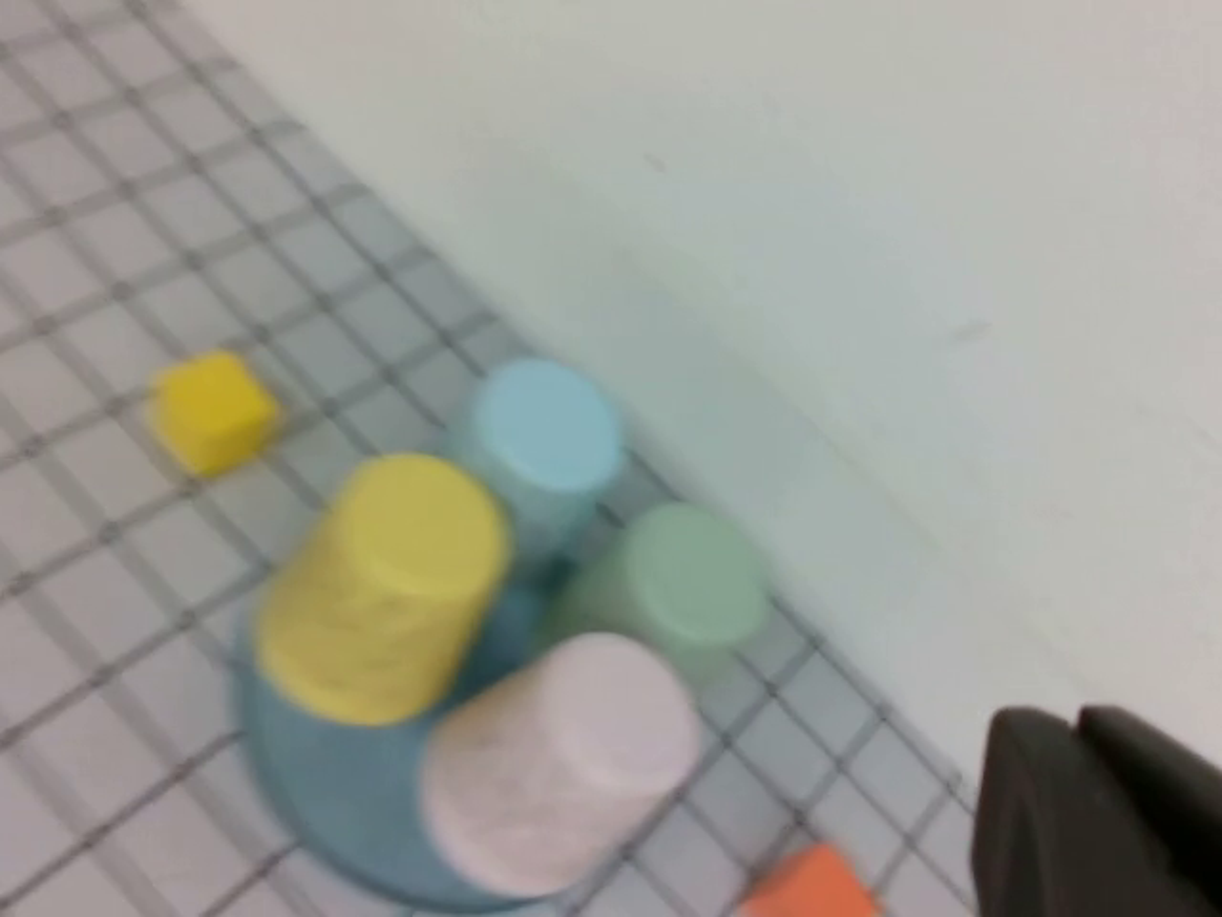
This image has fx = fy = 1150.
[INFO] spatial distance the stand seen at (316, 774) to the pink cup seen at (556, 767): 14.9 centimeters
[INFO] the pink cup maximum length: 11.0 centimeters
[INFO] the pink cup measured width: 6.9 centimeters
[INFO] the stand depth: 47.9 centimeters
